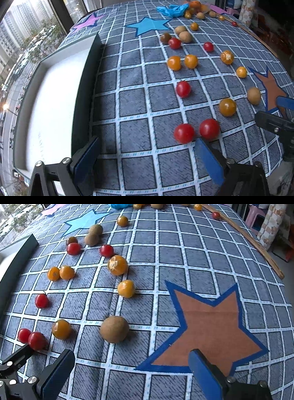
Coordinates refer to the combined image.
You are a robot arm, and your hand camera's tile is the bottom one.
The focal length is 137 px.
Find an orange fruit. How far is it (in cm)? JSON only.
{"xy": [61, 329], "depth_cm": 13.0}
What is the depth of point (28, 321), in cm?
15.9
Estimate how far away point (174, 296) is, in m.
0.148
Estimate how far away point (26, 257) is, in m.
0.225
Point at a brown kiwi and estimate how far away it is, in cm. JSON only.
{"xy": [114, 329], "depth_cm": 12.0}
